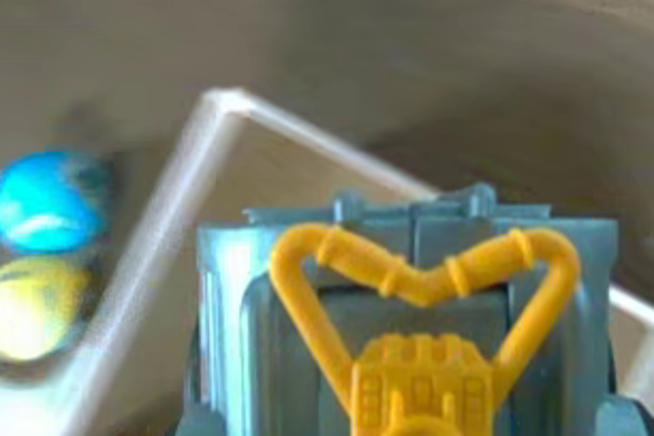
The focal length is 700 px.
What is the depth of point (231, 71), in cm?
40.9
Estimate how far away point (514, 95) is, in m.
0.332
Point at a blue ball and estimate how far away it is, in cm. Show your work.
Position in the image: (48, 204)
Opposite edges: (48, 152), (48, 251)
Apparent size = 251 − 152 = 99 px
Physical size ≈ 5.6 cm
Distance from the camera = focal length × physical size ÷ apparent size = 700 × 5.6 ÷ 99 = 39.6 cm
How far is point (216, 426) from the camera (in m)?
0.072
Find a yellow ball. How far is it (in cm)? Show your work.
Position in the image: (28, 298)
Opposite edges: (30, 257), (30, 360)
Apparent size = 360 − 257 = 103 px
Physical size ≈ 5.7 cm
Distance from the camera = focal length × physical size ÷ apparent size = 700 × 5.7 ÷ 103 = 38.7 cm
